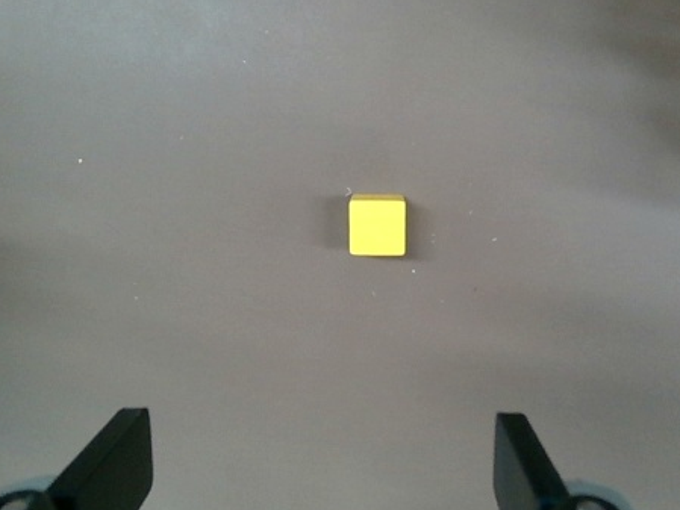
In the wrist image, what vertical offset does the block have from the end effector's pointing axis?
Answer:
According to the wrist camera, the block sits relative to the claw's center line at 0.8 cm up.
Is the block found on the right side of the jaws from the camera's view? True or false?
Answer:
true
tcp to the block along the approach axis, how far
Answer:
The axial distance from the jaws to the block is 36.0 cm.
